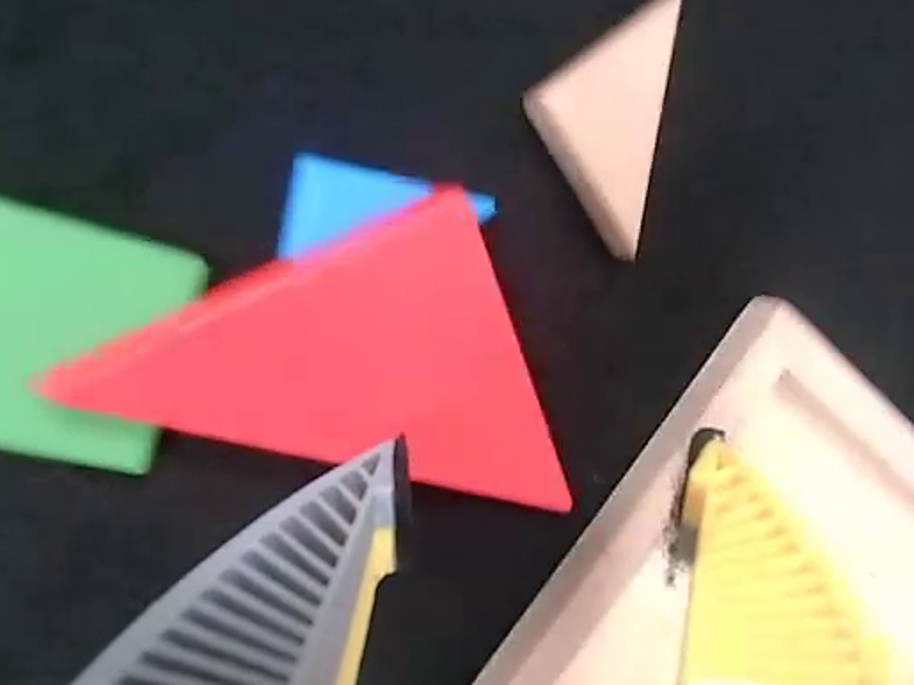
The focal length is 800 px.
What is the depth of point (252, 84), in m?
0.129
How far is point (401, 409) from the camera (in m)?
0.133
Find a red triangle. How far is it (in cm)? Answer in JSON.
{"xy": [341, 355], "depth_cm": 12.7}
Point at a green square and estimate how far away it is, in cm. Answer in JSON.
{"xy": [18, 329], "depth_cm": 11.5}
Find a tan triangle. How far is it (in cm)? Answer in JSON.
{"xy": [614, 116], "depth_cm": 14.3}
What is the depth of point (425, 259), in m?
0.127
